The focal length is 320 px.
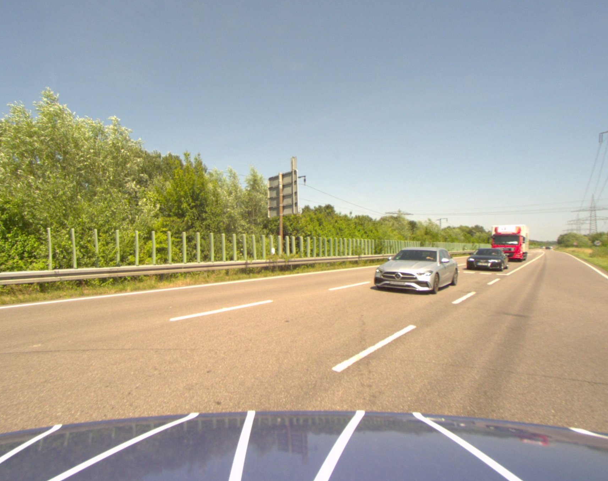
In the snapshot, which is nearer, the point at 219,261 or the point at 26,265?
the point at 26,265

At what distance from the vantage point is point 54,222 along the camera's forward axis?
995cm

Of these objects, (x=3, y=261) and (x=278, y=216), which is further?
(x=278, y=216)

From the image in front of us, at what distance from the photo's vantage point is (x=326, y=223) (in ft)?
90.4

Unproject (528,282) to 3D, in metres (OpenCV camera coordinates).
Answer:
(10.05, 1.93, 16.75)

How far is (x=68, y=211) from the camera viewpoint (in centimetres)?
1066

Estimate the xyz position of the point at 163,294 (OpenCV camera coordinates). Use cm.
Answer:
(-450, 170, 962)

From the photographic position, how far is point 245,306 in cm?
817

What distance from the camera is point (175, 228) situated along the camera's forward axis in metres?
14.3

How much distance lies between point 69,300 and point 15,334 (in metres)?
3.41

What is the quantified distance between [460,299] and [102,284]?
11238 millimetres

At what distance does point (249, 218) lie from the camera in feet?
69.8

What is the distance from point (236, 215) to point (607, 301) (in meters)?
14.9

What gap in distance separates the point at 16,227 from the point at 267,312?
8998 mm

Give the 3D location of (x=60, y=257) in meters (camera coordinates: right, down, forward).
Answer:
(-8.41, 0.57, 9.86)

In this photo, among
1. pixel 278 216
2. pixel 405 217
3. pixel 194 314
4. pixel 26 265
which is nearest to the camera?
pixel 194 314

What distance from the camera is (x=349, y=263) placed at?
23801 millimetres

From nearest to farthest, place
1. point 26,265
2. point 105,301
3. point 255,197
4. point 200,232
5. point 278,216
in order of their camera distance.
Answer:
point 105,301
point 26,265
point 200,232
point 255,197
point 278,216

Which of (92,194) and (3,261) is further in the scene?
(92,194)

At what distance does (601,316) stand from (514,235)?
28254 millimetres

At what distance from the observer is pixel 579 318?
8.56 meters

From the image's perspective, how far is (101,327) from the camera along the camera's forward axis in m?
5.69

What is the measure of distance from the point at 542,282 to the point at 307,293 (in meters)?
12.0
